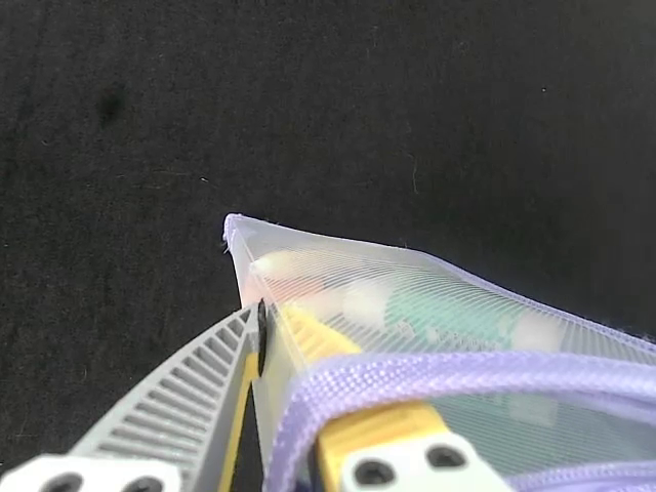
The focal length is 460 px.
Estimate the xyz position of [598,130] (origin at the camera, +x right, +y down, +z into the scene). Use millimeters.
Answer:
(197, -76, 327)

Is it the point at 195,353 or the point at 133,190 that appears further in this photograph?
the point at 133,190

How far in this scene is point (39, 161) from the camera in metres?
0.250

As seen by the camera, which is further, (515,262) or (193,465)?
(515,262)

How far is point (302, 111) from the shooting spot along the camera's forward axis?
28.2cm

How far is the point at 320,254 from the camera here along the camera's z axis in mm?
261

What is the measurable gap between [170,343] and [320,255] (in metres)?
0.099

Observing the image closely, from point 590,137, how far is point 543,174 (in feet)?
0.149

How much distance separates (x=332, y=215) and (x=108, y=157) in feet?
0.432

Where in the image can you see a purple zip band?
(460,374)

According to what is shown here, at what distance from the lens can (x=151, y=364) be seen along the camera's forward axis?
0.863ft

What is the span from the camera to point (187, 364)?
0.344 ft

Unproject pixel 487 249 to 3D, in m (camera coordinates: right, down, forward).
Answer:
(0.114, 0.006, 0.311)

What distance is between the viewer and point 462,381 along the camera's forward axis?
0.098 meters

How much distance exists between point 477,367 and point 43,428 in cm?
24.6

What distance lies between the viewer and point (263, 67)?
0.908 ft

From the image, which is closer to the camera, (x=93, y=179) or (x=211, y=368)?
(x=211, y=368)

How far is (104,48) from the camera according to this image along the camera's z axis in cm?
25.8

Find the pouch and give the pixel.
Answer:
(338,262)
